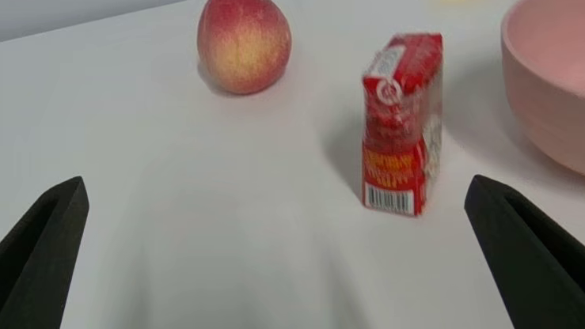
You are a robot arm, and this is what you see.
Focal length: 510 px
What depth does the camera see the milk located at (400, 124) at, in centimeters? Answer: The distance between the camera and the milk located at (400, 124) comes out to 25.8cm.
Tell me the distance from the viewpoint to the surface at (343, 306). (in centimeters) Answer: The surface at (343, 306) sits 25.2cm from the camera.
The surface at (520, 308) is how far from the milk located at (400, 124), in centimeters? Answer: From the milk located at (400, 124) to the surface at (520, 308) it is 16.4cm.
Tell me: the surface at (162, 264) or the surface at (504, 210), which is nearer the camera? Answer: When the surface at (162, 264) and the surface at (504, 210) are compared by distance to the camera, the closer is the surface at (504, 210).
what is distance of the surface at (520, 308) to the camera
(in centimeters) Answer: Judging by eye, the surface at (520, 308) is 10.2cm from the camera.
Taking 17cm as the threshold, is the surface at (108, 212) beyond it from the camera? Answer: yes
